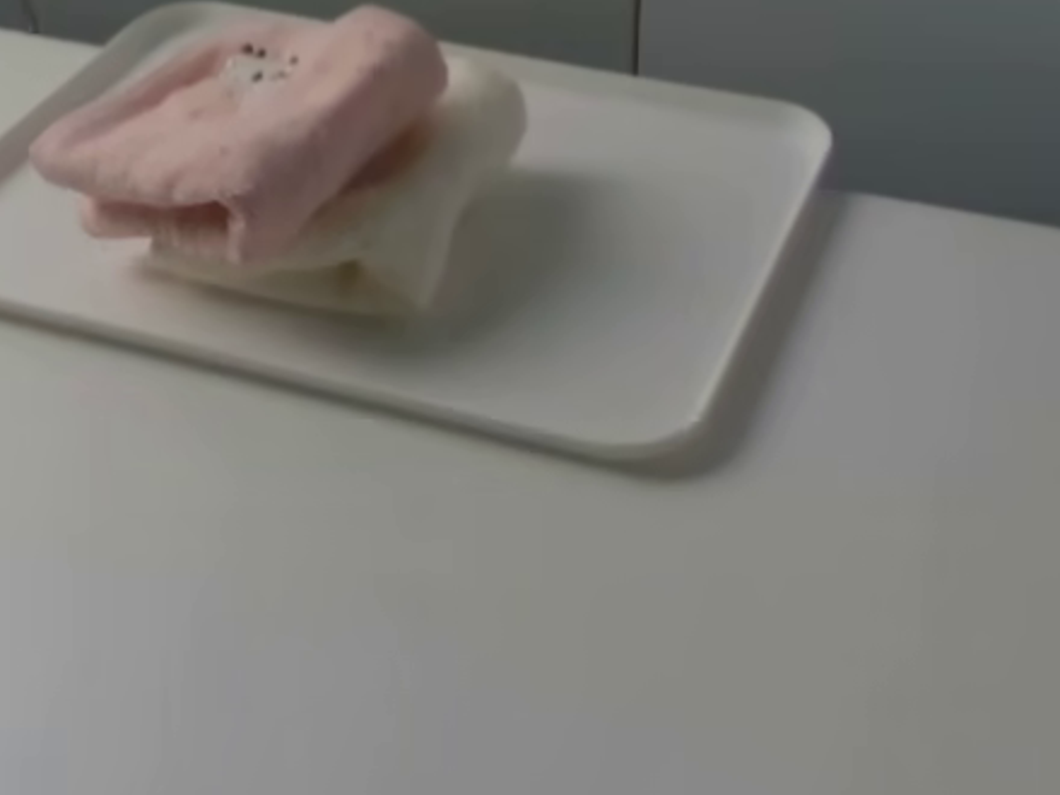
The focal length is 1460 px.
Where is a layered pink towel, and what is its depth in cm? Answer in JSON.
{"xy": [218, 155], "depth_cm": 56.0}
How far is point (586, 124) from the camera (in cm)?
71.6
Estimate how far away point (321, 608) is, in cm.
49.9
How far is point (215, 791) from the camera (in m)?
0.450
